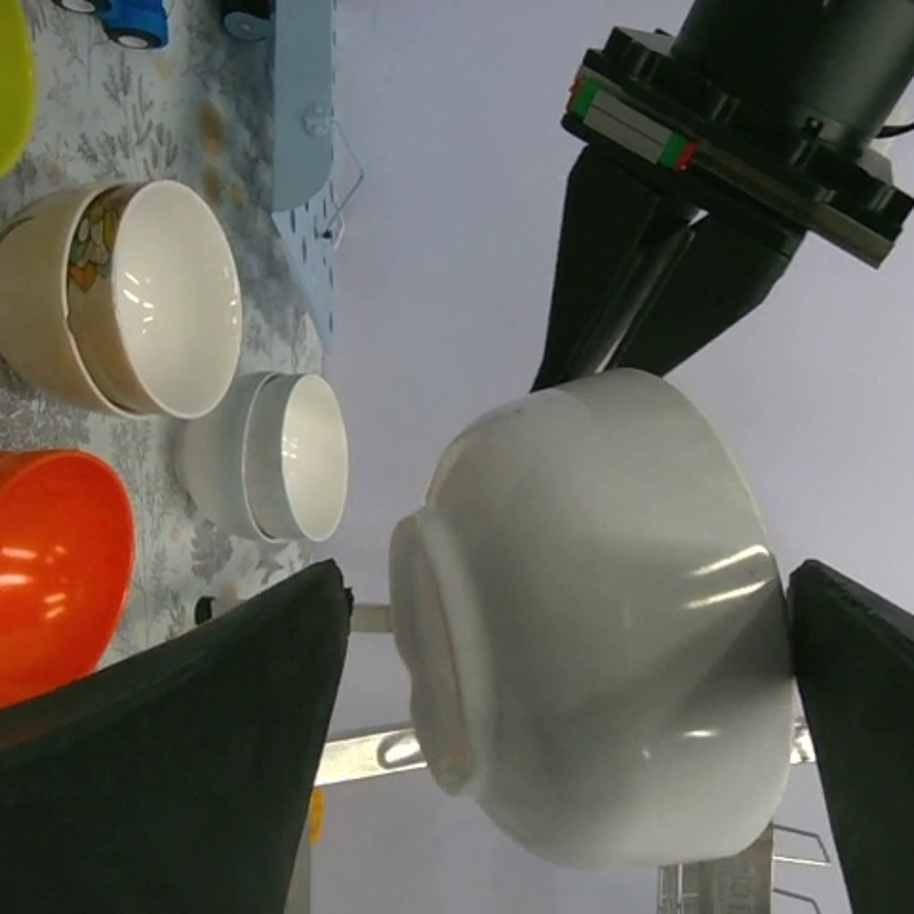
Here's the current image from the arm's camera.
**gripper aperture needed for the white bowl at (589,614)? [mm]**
Just about 68 mm.

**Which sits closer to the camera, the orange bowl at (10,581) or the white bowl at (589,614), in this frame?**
Should be the white bowl.

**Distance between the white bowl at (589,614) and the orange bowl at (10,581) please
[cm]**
Looks like 31.3 cm.

